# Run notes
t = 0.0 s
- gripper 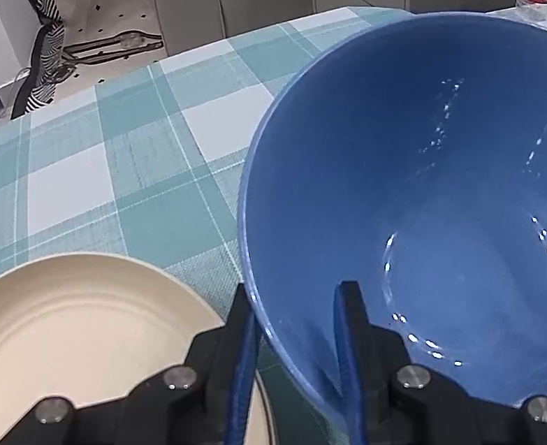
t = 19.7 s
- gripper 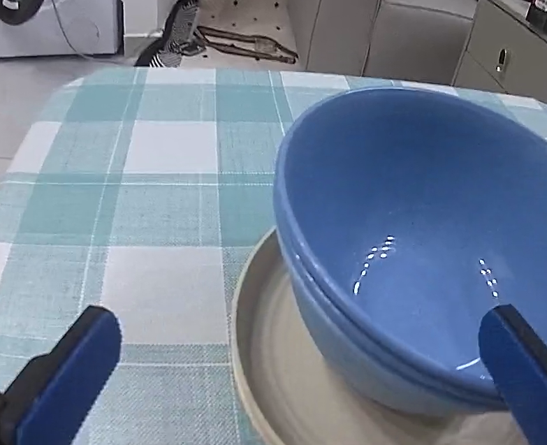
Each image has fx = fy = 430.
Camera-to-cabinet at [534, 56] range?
74.9 centimeters
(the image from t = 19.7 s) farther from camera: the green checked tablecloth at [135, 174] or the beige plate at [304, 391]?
The green checked tablecloth
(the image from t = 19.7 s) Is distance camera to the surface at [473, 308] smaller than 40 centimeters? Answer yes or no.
Yes
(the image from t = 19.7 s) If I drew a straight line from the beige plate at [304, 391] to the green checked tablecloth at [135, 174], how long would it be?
21.2 centimeters
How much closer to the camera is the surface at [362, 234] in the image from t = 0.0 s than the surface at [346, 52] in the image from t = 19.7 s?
107.9 centimeters
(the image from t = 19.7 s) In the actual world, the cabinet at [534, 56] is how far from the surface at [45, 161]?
92.2 centimeters
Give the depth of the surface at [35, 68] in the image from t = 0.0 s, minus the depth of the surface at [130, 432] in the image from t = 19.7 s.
113.4 centimeters
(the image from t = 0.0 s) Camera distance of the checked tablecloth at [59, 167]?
33.4 centimeters
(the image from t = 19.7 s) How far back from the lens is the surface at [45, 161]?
32.2 centimeters
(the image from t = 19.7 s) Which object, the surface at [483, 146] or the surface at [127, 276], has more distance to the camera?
The surface at [127, 276]
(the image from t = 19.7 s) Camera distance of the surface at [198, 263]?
27.2 centimeters
